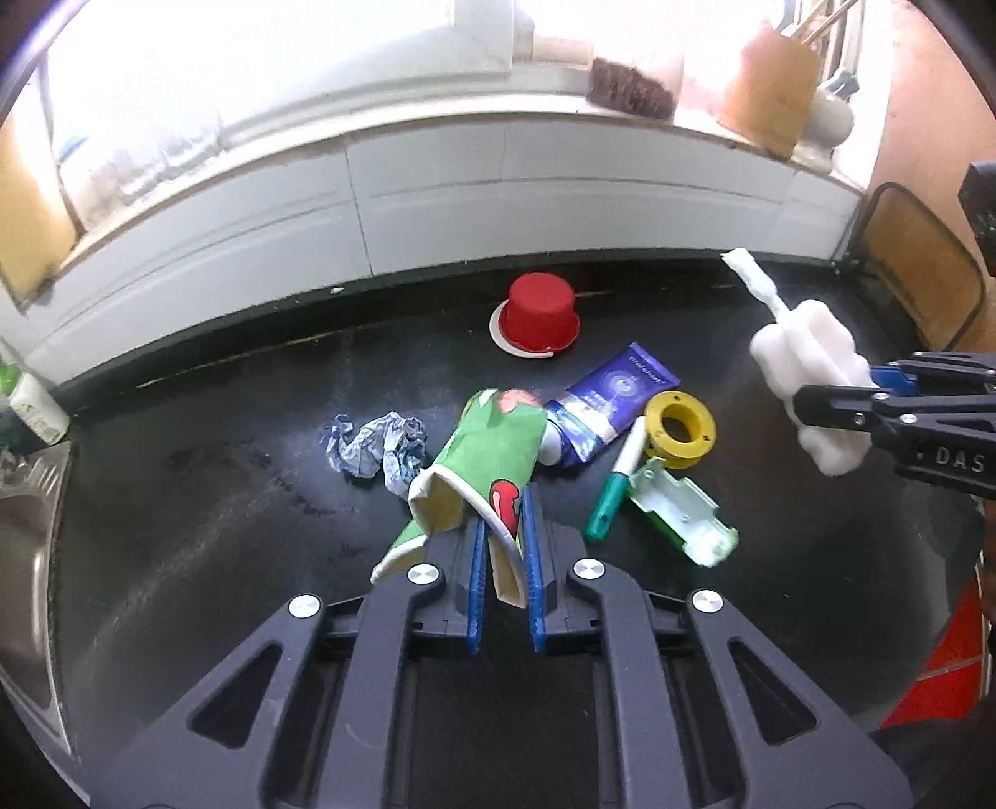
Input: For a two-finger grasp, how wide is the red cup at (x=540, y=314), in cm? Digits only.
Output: 6.6
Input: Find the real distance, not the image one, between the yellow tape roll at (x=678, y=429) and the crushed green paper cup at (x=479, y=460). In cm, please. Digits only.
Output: 20.0
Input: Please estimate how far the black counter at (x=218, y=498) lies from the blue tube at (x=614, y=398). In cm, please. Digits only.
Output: 31.0
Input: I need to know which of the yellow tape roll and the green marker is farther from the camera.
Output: yellow tape roll
